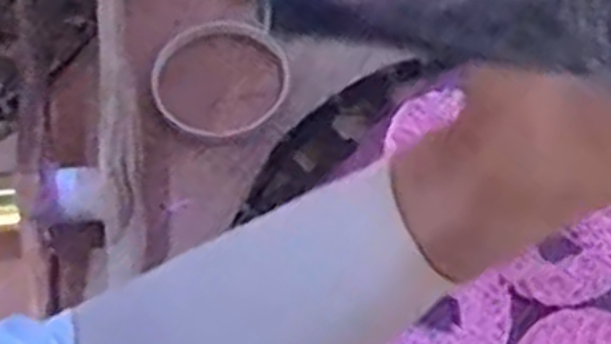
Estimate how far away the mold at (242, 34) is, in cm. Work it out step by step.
Edges: (149, 81), (291, 81)
True size ≈ 9.2 cm
Apparent size = 291 − 149 = 142 px
Focal length ≈ 1020 px
Distance = focal length × true size / apparent size = 1020 × 9.2 / 142 = 66.1 cm
